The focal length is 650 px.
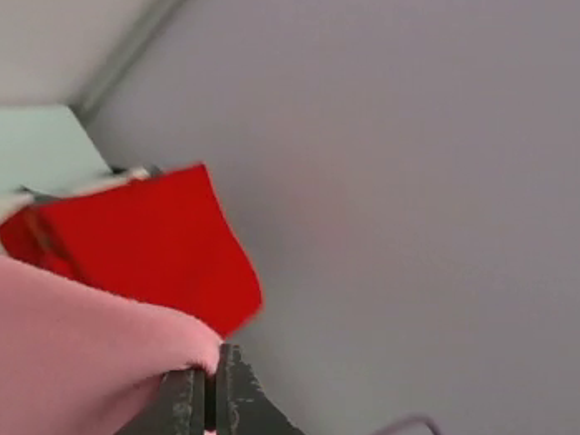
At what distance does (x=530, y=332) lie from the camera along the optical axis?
2.405 ft

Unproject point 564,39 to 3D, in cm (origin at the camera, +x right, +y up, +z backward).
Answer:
(26.7, 17.4, -68.6)

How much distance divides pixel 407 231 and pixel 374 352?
161 millimetres

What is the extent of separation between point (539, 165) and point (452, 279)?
15.4cm

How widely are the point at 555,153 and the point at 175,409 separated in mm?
673

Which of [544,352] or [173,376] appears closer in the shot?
[173,376]

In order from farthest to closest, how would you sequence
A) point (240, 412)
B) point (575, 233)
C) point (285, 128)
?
point (285, 128)
point (575, 233)
point (240, 412)

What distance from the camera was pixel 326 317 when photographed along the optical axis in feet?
2.774

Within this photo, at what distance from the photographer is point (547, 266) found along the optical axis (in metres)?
0.717

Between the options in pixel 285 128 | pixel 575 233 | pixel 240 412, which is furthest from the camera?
pixel 285 128

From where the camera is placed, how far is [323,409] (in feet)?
2.840

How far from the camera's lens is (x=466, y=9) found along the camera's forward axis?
2.371 feet

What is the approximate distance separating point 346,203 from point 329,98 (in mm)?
127

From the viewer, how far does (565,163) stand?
2.289 ft

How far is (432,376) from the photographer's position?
790 millimetres

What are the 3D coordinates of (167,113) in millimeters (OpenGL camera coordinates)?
(-175, 147, -918)

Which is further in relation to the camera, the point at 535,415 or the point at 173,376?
the point at 535,415

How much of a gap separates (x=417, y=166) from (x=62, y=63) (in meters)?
0.469

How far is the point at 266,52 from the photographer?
0.834 m

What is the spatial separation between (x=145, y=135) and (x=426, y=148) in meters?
0.407

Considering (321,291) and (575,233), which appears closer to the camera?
(575,233)

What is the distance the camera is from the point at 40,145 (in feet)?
2.785

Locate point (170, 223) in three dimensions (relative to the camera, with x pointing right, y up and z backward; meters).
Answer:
(-0.137, -0.006, -0.732)
